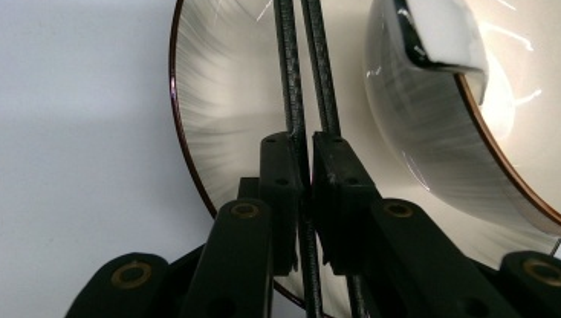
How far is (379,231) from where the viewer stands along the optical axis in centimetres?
6.7

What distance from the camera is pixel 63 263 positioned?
0.350 ft

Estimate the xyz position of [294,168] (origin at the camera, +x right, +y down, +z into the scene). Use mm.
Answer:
(4, 3, 88)

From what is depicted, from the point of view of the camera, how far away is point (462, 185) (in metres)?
0.091

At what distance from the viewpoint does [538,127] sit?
5.17 inches

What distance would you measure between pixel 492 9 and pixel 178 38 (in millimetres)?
124

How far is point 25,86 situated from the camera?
0.360 ft

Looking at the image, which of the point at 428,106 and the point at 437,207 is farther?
the point at 437,207

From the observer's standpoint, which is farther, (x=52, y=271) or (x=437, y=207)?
(x=437, y=207)

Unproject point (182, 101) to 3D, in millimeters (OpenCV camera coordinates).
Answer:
(-29, -17, 99)

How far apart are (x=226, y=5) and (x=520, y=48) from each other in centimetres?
11.9

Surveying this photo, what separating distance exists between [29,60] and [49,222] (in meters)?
0.055

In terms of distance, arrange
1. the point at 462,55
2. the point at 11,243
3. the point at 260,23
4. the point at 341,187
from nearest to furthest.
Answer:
the point at 462,55 < the point at 341,187 < the point at 11,243 < the point at 260,23

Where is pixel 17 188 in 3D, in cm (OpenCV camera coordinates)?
(-8.4, 1.0, 10.5)

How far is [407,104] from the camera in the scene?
9.1cm

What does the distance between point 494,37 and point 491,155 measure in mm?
89

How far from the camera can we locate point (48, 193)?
108 millimetres

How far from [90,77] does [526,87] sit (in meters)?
0.169

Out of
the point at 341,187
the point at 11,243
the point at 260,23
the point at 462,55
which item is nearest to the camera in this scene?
the point at 462,55

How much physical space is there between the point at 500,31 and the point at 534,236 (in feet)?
0.285

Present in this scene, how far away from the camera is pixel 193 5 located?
0.104 m

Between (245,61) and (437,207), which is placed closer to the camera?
(245,61)

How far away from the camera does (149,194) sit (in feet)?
0.388
